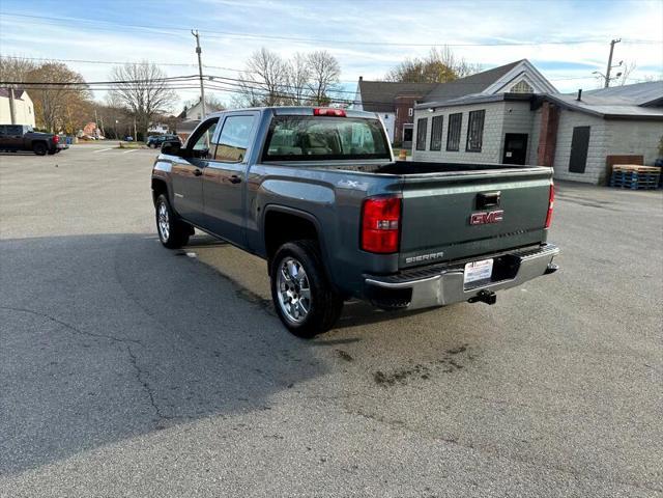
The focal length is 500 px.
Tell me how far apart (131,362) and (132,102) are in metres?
84.6

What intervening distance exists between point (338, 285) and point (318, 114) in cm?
217

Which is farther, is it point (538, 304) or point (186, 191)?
point (186, 191)

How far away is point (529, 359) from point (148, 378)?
285 centimetres

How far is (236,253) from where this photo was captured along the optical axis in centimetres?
707

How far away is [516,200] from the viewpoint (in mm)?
3953

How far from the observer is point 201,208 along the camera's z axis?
5.93 metres

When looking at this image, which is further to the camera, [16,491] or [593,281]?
[593,281]

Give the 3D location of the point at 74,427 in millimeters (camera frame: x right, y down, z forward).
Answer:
(-1493, 1036, 2896)

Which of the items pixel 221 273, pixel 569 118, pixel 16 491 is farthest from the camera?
pixel 569 118

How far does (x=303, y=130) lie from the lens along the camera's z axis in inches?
199

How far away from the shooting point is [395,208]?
3262 mm

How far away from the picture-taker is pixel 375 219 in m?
3.29

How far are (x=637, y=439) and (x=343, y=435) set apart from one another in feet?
5.52

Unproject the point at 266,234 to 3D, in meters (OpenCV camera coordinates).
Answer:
(-0.60, -0.13, 4.62)

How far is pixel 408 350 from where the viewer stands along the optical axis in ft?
13.2

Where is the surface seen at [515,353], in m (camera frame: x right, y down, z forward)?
(1.47, 0.83, 3.99)

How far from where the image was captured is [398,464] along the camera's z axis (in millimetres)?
2637

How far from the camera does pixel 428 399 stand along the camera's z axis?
328 centimetres

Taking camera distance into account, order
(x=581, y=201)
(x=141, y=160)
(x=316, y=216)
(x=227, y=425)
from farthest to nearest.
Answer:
(x=141, y=160) → (x=581, y=201) → (x=316, y=216) → (x=227, y=425)

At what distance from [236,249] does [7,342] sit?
3.57m

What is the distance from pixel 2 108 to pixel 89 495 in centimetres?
6918

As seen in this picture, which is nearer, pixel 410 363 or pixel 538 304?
pixel 410 363
